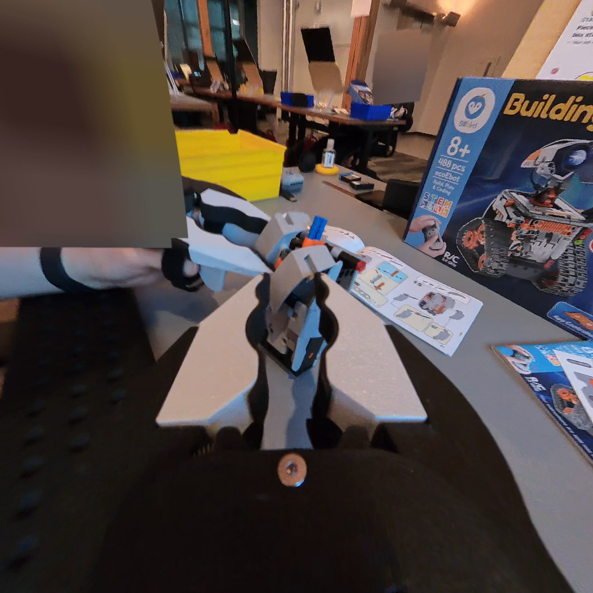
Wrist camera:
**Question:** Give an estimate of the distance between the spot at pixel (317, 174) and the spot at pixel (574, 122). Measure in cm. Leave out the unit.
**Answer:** 58.1

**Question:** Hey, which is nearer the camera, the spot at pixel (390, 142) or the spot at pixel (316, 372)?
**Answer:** spot at pixel (316, 372)

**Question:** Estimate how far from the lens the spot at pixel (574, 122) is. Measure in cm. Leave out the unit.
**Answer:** 23.9

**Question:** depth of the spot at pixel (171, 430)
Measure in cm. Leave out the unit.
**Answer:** 6.1

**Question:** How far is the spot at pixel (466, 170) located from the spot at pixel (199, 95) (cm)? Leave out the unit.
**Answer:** 557.9

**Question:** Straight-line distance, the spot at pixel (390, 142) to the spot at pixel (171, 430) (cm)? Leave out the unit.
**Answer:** 330.7

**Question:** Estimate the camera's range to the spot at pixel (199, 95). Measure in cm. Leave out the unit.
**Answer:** 435.0

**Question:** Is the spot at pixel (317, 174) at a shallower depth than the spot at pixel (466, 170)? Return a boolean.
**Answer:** False

